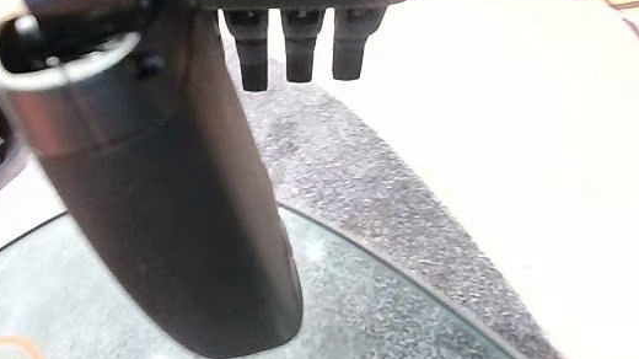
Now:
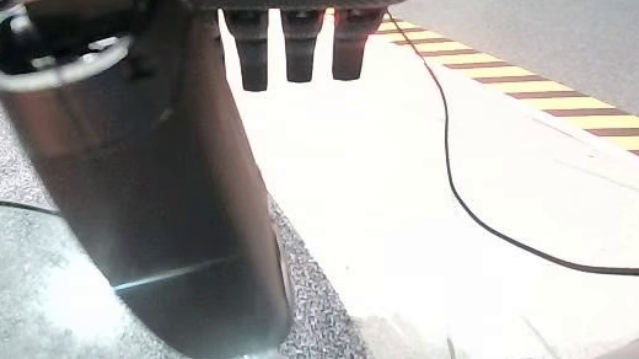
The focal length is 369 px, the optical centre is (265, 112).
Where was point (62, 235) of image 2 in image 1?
hidden
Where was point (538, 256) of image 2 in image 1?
out of view
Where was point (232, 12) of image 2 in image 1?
on the gripper
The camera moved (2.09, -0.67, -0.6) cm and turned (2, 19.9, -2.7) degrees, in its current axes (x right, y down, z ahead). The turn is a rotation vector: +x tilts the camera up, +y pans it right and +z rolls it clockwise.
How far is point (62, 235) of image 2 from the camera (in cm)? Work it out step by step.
Same point in image 1: hidden, so can't triangulate
Depth by eye: about 55.0 cm
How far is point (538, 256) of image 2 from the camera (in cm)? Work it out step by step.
Same point in image 1: out of view, so can't triangulate
Depth by eye: about 42.8 cm
